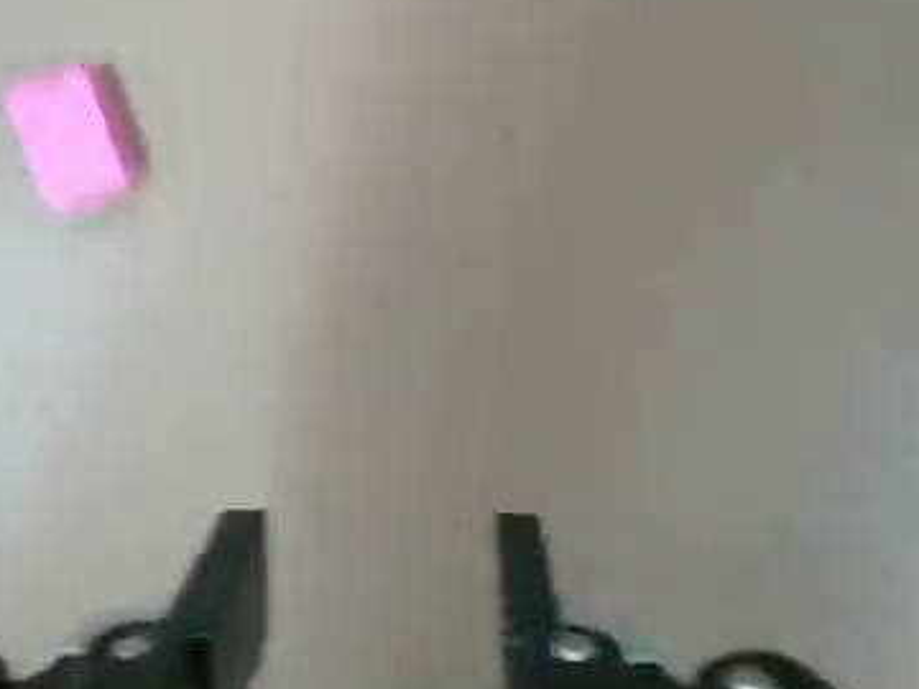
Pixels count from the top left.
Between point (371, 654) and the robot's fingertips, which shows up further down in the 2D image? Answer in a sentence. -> Point (371, 654) is further down in the 2D image.
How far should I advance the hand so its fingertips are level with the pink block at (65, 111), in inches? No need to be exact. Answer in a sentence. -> The approach-axis offset between the TCP and the pink block at (65, 111) is 4 in.
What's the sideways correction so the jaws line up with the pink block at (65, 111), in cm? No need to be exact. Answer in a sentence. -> The lateral shift required before the jaws line up with the pink block at (65, 111) is 9 cm left.
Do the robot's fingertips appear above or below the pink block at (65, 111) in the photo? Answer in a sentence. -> The robot's fingertips appear below the pink block at (65, 111) in the photo.
